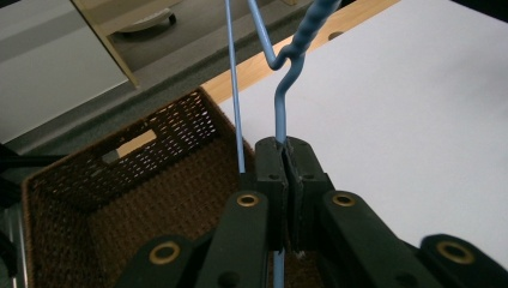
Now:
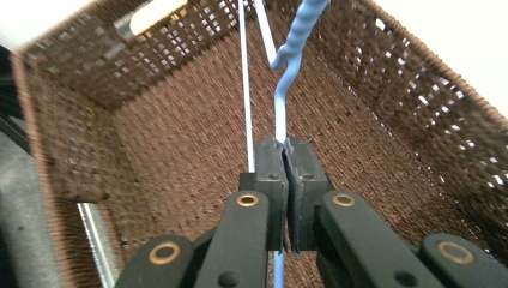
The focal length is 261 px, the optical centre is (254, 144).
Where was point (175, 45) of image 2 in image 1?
[146, 164]
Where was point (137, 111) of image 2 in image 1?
[109, 213]
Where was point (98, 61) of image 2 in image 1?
[85, 180]
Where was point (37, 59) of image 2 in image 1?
[41, 183]
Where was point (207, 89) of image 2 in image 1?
[168, 198]
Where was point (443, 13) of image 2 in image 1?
[334, 149]
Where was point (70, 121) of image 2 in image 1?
[55, 230]
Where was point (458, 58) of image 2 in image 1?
[343, 181]
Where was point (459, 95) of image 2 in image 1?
hidden
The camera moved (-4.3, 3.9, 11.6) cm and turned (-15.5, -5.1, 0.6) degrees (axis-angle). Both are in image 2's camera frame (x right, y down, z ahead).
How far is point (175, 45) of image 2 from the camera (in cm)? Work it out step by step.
Match in image 1: (146, 164)
Lens distortion: small
Without the rotation = (146, 164) rotated by (15.5, 5.1, -0.6) degrees = (171, 94)
Shift in y = 94 − 45 = 49 px
Pixels from centre = 94 − 144 = -50 px
Depth = (focal length × move down − pixels from centre × move ahead) ÷ shift = (261 × 3.9 − (-50) × 11.6) ÷ 49 = (1017.9 − (-580)) ÷ 49 = 1597.9 ÷ 49 = 32.6 cm
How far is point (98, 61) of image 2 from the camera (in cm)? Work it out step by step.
Match in image 1: (85, 180)
Lens distortion: small
Without the rotation = (85, 180) rotated by (15.5, 5.1, -0.6) degrees = (116, 110)
Shift in y = 110 − 61 = 49 px
Pixels from centre = 110 − 144 = -34 px
Depth = (focal length × move down − pixels from centre × move ahead) ÷ shift = (261 × 3.9 − (-34) × 11.6) ÷ 49 = (1017.9 − (-394.4)) ÷ 49 = 1412.3 ÷ 49 = 28.8 cm
